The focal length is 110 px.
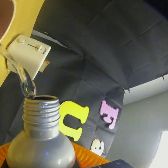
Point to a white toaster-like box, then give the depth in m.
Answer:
(28, 55), 0.350 m

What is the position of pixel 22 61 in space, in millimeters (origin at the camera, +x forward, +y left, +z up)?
(356, 220, 106)

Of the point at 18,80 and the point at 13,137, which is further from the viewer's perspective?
the point at 18,80

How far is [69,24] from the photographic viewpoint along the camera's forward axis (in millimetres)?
828

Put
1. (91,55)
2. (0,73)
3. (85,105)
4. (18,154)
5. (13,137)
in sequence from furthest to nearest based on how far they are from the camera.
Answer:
(91,55), (85,105), (13,137), (0,73), (18,154)

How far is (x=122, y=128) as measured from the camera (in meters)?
2.63

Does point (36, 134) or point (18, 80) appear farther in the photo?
point (18, 80)

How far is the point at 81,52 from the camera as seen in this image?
1.08m

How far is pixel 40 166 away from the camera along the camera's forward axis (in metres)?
0.06

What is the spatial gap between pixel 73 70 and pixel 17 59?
658mm

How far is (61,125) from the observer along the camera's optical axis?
28.53 inches

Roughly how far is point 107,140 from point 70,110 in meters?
0.69

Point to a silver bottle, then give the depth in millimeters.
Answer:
(40, 148), 65 millimeters

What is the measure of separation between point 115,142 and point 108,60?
2378 millimetres

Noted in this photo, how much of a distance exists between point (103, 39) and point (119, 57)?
0.31 meters

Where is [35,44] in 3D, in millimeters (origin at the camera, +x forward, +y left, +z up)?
(380, 172, 186)

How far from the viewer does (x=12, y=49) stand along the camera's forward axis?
0.32 meters

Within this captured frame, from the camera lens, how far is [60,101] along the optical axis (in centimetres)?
78.6

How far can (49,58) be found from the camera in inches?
33.66
